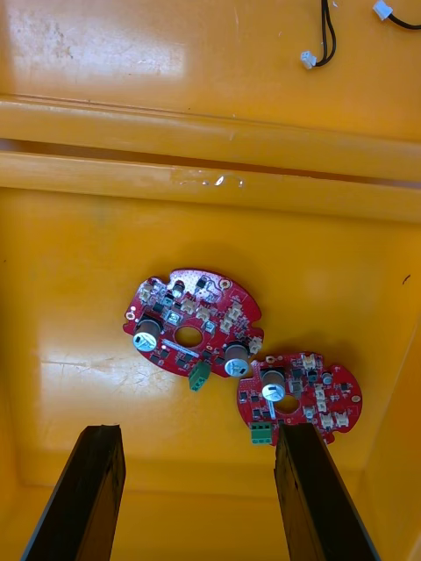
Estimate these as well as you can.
**Find the distance between the spot at (100, 326) and the spot at (308, 386).
A: 233 millimeters
B: 156 millimeters
C: 348 millimeters
D: 520 millimeters**
B

**Which is closer: the spot at (337, 260), the spot at (32, 407)?
A: the spot at (32, 407)
B: the spot at (337, 260)**
B

**distance camera the spot at (308, 386)
A: 253 millimeters
B: 480 millimeters**
A

**What's the depth of the spot at (219, 539) in this frame?
A: 293 millimeters
B: 1163 millimeters
C: 583 millimeters**
A

